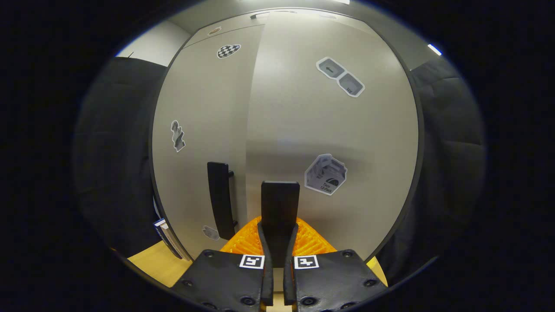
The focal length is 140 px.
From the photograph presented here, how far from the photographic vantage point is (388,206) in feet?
0.431

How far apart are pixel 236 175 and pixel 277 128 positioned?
0.104 metres

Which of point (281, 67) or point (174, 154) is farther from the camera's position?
point (174, 154)

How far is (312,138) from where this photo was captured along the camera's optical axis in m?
0.128

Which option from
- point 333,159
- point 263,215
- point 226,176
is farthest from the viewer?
point 226,176

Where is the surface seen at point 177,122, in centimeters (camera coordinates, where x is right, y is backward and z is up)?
(-18.4, -19.5, 7.5)

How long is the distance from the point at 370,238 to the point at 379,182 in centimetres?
11.1

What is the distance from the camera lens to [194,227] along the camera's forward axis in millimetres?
237

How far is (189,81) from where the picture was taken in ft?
0.590

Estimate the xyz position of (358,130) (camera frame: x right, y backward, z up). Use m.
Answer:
(0.082, -0.123, 0.034)

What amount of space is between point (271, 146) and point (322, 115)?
61 millimetres

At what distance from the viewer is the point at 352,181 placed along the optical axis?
0.131m

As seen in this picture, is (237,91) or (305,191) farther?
(237,91)

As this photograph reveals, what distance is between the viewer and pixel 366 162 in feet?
0.416

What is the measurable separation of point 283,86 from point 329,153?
0.295 ft

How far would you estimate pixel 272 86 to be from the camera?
0.123 metres

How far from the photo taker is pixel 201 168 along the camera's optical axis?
0.655 ft

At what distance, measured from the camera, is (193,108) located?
0.186 meters

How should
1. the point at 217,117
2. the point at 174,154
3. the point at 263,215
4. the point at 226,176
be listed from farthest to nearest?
the point at 174,154, the point at 217,117, the point at 226,176, the point at 263,215

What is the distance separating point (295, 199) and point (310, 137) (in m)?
0.067

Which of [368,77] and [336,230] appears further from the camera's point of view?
[336,230]

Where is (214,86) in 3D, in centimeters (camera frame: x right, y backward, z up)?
(-10.2, -17.5, 13.3)

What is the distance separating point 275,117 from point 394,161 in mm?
149
